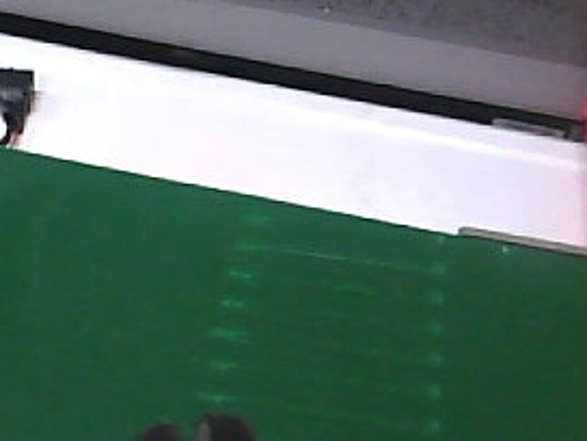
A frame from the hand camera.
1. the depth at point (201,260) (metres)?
Around 0.398 m.
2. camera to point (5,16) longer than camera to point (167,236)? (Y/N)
Y.
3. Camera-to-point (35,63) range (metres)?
Around 0.590 m.
